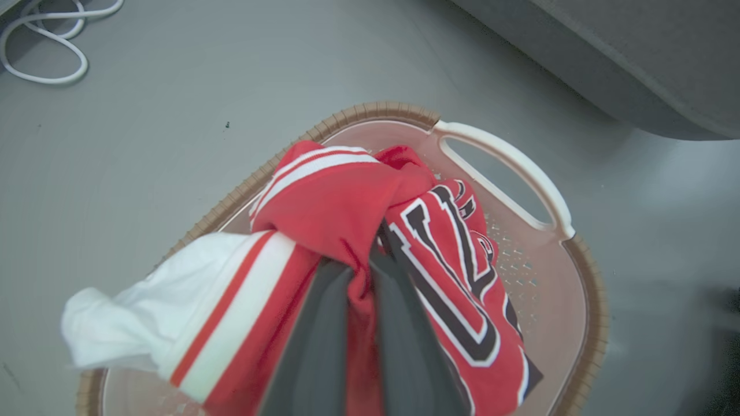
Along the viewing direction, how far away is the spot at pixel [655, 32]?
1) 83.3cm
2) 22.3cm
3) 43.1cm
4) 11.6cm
2)
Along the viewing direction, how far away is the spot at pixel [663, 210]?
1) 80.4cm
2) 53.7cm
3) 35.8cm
3)
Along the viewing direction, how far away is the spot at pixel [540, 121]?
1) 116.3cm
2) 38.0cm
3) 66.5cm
2)
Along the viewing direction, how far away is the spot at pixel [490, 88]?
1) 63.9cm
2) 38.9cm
2)
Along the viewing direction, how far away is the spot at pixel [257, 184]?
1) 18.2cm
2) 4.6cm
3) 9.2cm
1)
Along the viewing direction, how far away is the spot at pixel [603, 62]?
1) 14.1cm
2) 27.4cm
2)
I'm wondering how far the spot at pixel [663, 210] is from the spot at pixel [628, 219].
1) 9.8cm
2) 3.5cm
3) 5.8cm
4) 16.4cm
3)
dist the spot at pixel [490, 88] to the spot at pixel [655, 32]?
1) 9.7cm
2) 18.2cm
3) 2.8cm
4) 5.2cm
2)
